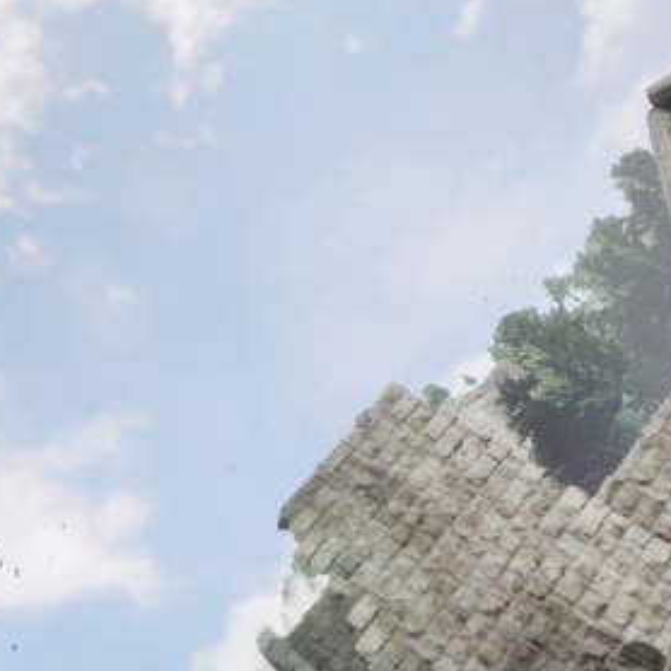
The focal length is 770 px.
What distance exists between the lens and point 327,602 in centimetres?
2131

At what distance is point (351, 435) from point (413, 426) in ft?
4.53

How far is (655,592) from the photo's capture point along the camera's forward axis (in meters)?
15.3

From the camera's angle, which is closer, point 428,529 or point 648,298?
point 428,529

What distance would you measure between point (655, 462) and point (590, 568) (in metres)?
3.44

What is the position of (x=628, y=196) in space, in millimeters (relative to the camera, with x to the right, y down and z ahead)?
(23845, -12009, 69716)

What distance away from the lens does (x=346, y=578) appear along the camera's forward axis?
15959mm

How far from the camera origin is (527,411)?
57.3 metres

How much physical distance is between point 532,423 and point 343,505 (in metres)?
39.6

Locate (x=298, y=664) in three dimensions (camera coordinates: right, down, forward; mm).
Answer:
(-1043, 7702, 18927)

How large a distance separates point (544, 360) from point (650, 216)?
22651 mm

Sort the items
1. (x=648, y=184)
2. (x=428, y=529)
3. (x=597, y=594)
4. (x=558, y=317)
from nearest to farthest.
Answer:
1. (x=597, y=594)
2. (x=428, y=529)
3. (x=558, y=317)
4. (x=648, y=184)

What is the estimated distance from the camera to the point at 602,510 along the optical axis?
53.2 ft

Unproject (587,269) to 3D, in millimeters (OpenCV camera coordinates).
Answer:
(24471, -7095, 83295)

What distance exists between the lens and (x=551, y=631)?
49.4 ft

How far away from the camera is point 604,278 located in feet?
270

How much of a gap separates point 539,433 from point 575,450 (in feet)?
7.63

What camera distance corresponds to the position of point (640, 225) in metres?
68.9

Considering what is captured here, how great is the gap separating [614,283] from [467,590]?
60.6 m

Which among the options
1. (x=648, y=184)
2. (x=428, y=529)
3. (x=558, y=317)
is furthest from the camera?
(x=648, y=184)

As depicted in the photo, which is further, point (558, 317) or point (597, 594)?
point (558, 317)

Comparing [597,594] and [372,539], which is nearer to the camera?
[597,594]

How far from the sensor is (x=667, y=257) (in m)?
69.2
